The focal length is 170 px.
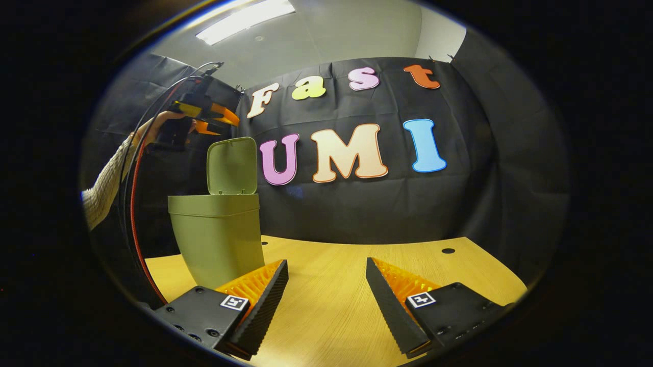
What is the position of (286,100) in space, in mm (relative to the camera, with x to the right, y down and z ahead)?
(-300, -727, 980)

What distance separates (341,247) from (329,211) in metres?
0.220

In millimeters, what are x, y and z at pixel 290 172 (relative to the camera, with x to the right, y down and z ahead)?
(-225, -107, 923)

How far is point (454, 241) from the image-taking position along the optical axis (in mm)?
545

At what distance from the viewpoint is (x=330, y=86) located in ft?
2.807

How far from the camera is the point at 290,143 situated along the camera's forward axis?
928 millimetres

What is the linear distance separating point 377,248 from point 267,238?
65.9 centimetres

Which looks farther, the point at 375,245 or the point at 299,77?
the point at 299,77

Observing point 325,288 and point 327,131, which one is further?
point 327,131

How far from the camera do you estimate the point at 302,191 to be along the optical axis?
2.914 ft

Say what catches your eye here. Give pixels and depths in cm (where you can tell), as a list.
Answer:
- knit sleeve (105, 188)
- bin (219, 240): 25.8 cm
- wooden table (331, 306): 27.0 cm

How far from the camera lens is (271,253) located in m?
0.638

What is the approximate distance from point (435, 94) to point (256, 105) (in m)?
1.320

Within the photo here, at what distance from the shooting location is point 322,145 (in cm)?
84.7

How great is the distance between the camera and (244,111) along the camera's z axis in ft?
3.779

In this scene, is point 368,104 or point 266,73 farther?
point 266,73

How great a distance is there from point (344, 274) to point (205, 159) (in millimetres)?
1228

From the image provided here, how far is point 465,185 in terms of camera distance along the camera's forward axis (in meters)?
0.562
